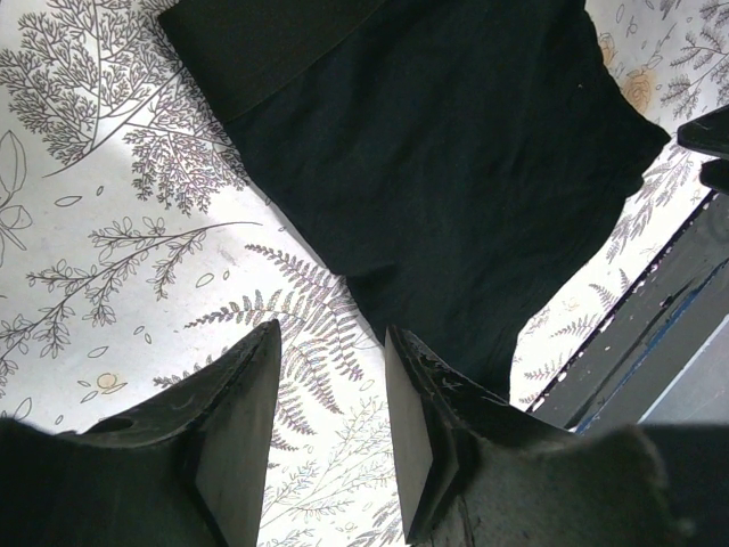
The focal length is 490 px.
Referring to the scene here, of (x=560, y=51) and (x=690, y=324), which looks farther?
(x=690, y=324)

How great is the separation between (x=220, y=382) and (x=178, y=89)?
12.7cm

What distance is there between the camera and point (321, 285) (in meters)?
0.232

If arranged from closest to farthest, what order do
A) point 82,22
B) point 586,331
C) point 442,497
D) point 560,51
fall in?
point 442,497 < point 82,22 < point 560,51 < point 586,331

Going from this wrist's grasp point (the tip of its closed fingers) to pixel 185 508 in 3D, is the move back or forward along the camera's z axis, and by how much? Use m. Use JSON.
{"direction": "back", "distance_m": 0.091}

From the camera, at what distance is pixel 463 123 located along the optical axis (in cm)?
22.6

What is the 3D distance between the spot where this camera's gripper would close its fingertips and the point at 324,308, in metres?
0.089

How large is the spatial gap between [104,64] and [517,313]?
237mm

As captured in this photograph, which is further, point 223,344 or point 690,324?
point 690,324

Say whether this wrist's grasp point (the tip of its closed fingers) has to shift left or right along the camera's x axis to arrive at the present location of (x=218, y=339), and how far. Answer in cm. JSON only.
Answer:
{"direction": "left", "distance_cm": 5.6}

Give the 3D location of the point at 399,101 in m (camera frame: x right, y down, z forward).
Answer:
(0.014, -0.072, 0.206)

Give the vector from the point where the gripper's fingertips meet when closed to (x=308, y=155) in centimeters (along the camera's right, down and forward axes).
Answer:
(-1.3, -6.7, 4.5)

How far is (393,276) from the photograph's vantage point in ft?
0.782

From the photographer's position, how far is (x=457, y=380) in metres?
0.101

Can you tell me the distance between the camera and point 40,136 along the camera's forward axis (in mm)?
160

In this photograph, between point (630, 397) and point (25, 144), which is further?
point (630, 397)

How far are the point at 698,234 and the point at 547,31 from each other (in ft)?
0.716

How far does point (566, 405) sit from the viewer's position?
1.183 ft

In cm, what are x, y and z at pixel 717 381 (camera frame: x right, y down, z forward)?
(31.8, 9.7, 45.4)

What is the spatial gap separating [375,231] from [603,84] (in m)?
0.146

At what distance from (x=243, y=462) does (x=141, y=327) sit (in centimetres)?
13.0

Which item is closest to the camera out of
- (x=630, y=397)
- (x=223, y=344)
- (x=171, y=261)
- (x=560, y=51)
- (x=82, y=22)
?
(x=82, y=22)

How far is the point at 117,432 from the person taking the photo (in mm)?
66

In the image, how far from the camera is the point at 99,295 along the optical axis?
0.611 ft

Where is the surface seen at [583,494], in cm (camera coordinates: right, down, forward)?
(1.6, 1.6, 3.7)

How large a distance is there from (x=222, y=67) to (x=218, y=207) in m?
0.054

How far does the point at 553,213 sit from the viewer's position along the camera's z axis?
0.271 meters
